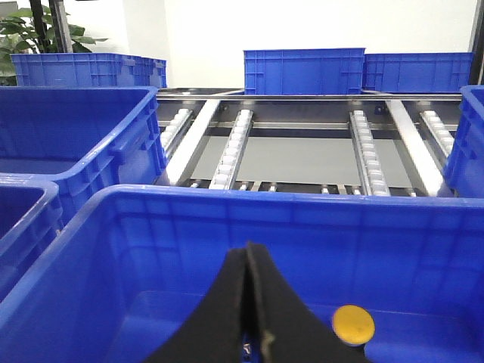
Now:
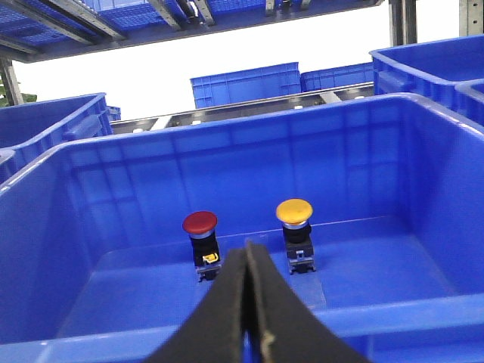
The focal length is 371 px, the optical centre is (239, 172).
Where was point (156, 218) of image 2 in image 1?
[196, 271]
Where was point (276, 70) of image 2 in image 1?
[339, 54]
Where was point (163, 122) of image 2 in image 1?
[212, 107]
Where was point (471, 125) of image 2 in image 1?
out of view
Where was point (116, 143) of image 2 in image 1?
[166, 198]
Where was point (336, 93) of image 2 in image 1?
[403, 102]
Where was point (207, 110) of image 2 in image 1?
[258, 99]
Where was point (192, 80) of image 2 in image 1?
[245, 52]
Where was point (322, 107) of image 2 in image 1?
[406, 202]
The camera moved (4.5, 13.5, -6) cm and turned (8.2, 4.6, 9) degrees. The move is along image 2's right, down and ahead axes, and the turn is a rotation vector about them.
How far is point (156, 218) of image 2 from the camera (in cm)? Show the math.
Match in image 1: (196, 271)
Lens distortion: small
With the camera's turn undone = (196, 271) rotated by (-8.2, -4.6, -9) degrees = (184, 340)
Shift in y = 340 − 218 = 122 px
Pixels from centre = 340 − 172 = 168 px
Depth = (focal length × move down − pixels from centre × move ahead) / shift = (371 × 13.5 − 168 × (-6)) / 122 = (5008.5 − (-1008)) / 122 = 6016.5 / 122 = 49.3 cm
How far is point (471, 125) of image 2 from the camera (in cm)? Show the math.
Match in image 1: out of view, so can't triangulate
Depth by eye ≈ 31.3 cm
